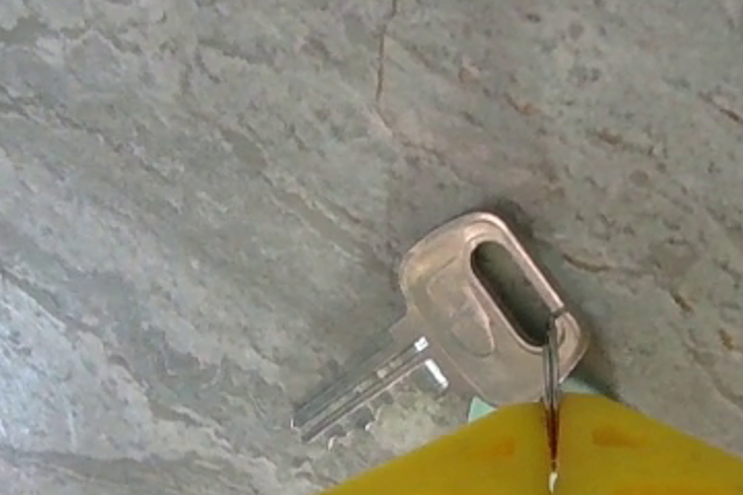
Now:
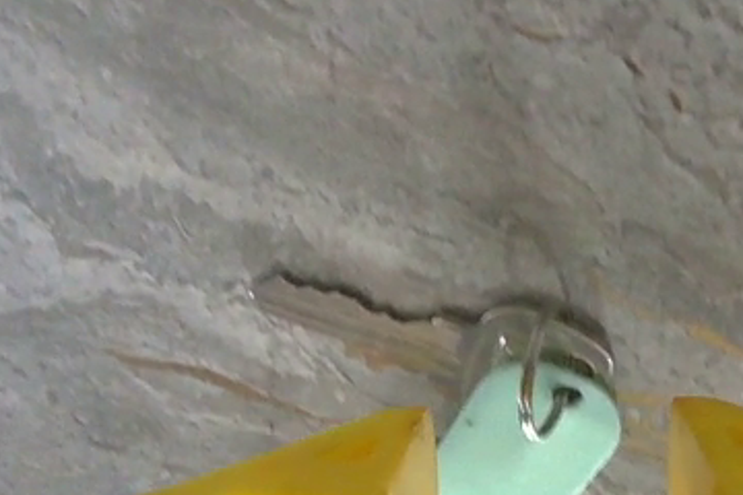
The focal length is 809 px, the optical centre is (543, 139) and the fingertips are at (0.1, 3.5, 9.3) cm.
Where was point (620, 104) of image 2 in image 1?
[669, 336]
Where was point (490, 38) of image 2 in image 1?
[540, 263]
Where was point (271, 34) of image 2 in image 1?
[337, 242]
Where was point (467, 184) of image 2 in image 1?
[521, 389]
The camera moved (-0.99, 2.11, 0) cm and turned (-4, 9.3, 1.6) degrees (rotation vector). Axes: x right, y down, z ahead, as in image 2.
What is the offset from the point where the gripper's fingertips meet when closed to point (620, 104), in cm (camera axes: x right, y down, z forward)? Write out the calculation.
Same point in image 1: (669, 336)
Lens distortion: small
Without the rotation = (669, 336) rotated by (4, -9.3, -1.6) degrees = (540, 273)
Disparity in y = 273 - 104 = 169 px
Pixels from centre = 273 - 139 = 134 px
Depth = (focal length × move down - pixels from centre × move ahead) / disparity = (809 × 2.11 - 134 × 0) / 169 = (1706.99 - 0) / 169 = 1706.99 / 169 = 10.1 cm
Right of the camera = (x - centre x) × depth / focal length = (620 - 543) × 10.1 / 809 = 1.0 cm
Down from the camera = (y - centre y) × depth / focal length = (104 - 139) × 10.1 / 809 = -0.4 cm
From the fingertips = (right, down, depth) - fingertips = (1.0, -0.4, 10.1) - (0.1, 3.5, 9.3) = (0.9, -3.9, 0.8) cm
Between the fingers? no
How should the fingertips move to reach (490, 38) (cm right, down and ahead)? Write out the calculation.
Same point in image 1: (540, 263)
Lens distortion: small
Without the rotation = (540, 263) rotated by (4, -9.3, -1.6) degrees = (411, 209)
Disparity in y = 209 - 38 = 171 px
Pixels from centre = 209 - 139 = 70 px
Depth = (focal length × move down - pixels from centre × move ahead) / disparity = (809 × 2.11 - 70 × 0) / 171 = (1706.99 - 0) / 171 = 1706.99 / 171 = 10.0 cm
Right of the camera = (x - centre x) × depth / focal length = (490 - 543) × 10.0 / 809 = -0.7 cm
Down from the camera = (y - centre y) × depth / focal length = (38 - 139) × 10.0 / 809 = -1.2 cm
From the fingertips = (right, down, depth) - fingertips = (-0.7, -1.2, 10.0) - (0.1, 3.5, 9.3) = (-0.8, -4.7, 0.7) cm
Between the fingers? no
